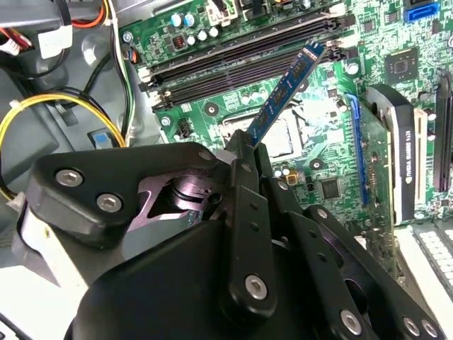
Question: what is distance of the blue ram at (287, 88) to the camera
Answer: 15.2cm.

